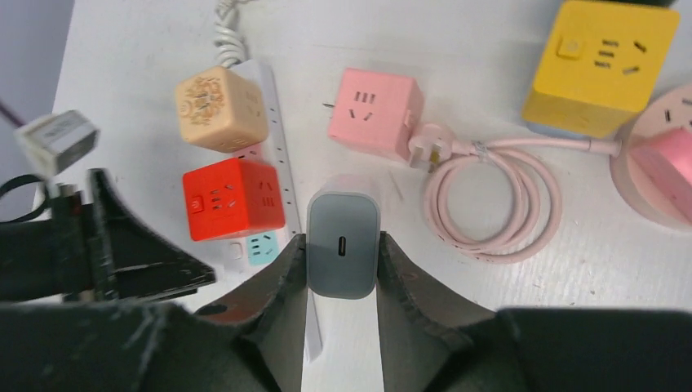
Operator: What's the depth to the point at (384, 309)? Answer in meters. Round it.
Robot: 0.11 meters
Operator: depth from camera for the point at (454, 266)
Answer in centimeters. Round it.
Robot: 30 centimeters
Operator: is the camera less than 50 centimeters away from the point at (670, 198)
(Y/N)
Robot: Y
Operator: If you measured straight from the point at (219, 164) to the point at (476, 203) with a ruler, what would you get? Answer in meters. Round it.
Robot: 0.22 meters
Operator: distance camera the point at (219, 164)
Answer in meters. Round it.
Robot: 0.29 meters
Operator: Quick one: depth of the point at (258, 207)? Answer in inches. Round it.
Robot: 12 inches
